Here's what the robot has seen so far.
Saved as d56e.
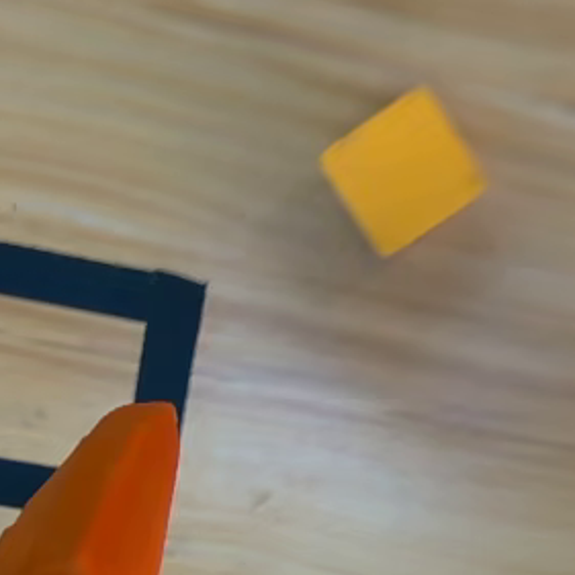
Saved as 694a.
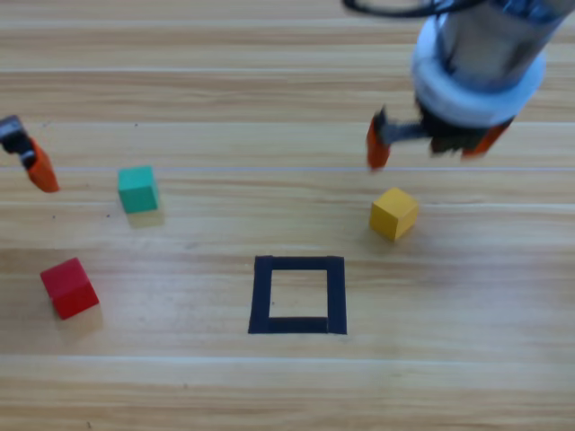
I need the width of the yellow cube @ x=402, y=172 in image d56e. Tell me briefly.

Around 4.1 cm, I'd say.

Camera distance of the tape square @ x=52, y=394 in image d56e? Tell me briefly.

Roughly 30.3 cm from the viewpoint.

